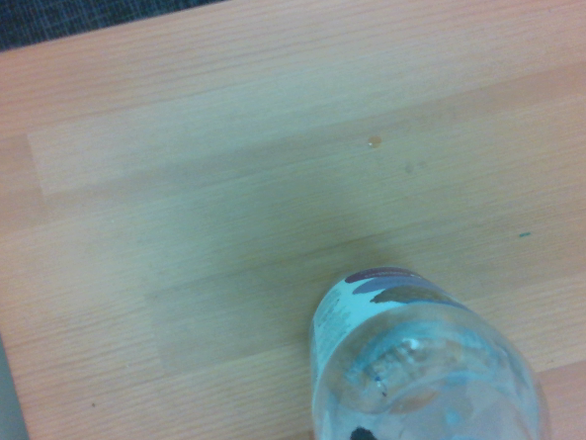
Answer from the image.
(1) the depth at the spot at x=564, y=17?
Solution: 11.8 in or so.
(2) The spot at x=487, y=150 — depth?
Solution: Estimated at 11.9 in.
(3) The spot at x=137, y=427 is less than 7 in from camera, true? Reply YES or NO.
Solution: NO
(4) What's the distance to the spot at x=80, y=438 from the camera position?
Solution: Close to 11.7 in.
(5) the depth at the spot at x=31, y=315?
Solution: 11.6 in from the camera.
(6) What's the range from the camera to the spot at x=486, y=271?
Solution: Roughly 12.0 in.
(7) What is the true 3D distance from the spot at x=31, y=315 to the spot at x=80, y=438?
Solution: Roughly 2.6 in.
